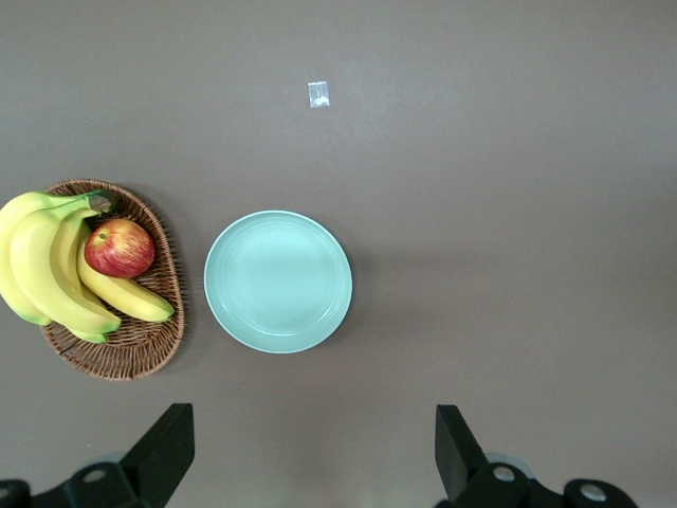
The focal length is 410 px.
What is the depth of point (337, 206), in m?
0.546
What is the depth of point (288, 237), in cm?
55.0
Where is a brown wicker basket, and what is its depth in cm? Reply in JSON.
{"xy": [134, 351], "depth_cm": 59.0}
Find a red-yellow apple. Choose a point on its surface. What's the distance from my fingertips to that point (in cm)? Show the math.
Where the fingertips would meet: at (316, 413), depth ≈ 16.4 cm
Red-yellow apple: at (121, 248), depth ≈ 49.4 cm
Forward = object depth - fingertip depth = 49.4 - 16.4 = 33.0 cm
Right of the fingertips ≈ -25.7 cm
Down from the fingertips ≈ -7.5 cm
Straight-line distance = √(forward² + right² + down²) = √(33.0² + (-25.7)² + (-7.5)²) = 42.5 cm
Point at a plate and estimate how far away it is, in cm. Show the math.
Pixel: (278, 279)
Edge pixels: (204, 282), (351, 282)
Apparent span = 351 - 204 = 147 px
Physical span ≈ 19.9 cm
Depth = focal length · physical span / apparent span = 410 · 19.9 / 147 = 55.5 cm
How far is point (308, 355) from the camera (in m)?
0.595
